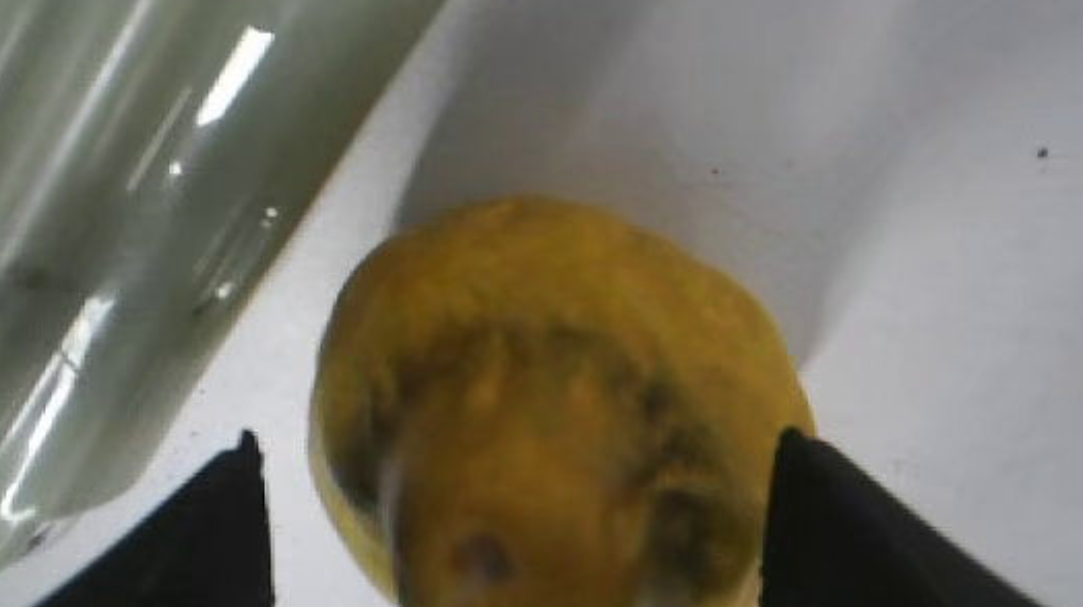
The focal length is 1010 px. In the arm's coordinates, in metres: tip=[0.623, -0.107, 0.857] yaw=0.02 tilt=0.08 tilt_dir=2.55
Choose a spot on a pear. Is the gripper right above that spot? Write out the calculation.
Pear: pixel (554, 449)
Going straight down, the gripper lands at: (517, 497)
Gap right in the picture ≈ 0.004 m
Gap up in the picture ≈ 0.011 m
Picture right, in the arm's axes = (cos(yaw), sin(yaw)) = (cos(0.02), sin(0.02)) = (1.000, 0.020)
Picture up, in the arm's axes = (-sin(yaw), cos(yaw)) = (-0.020, 1.000)
Move = gap right × picture right + gap up × picture up = 0.004 × (1.000, 0.020) + 0.011 × (-0.020, 1.000) = (0.004, 0.011) m
Goal = tip + move = (0.623, -0.107) + (0.004, 0.011) = (0.627, -0.096) m
Distance to move = √(0.004² + 0.011²) = 0.012 m
Lined up (within 0.02 m)? 0.012 < 0.02, so yes
